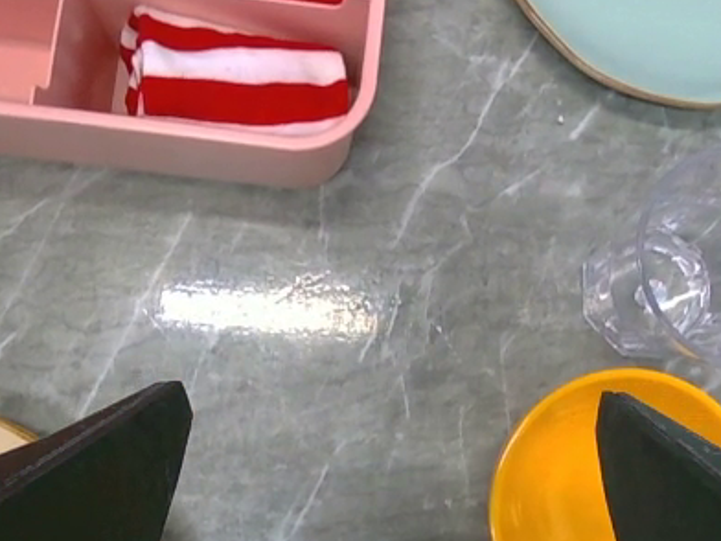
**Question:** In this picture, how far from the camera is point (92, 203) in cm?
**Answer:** 33.8

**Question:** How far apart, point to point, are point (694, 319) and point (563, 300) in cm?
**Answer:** 6.6

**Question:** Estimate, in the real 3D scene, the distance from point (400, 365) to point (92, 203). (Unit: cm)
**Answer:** 15.7

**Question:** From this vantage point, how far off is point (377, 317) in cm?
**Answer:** 33.3

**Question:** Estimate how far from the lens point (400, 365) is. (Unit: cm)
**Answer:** 33.0

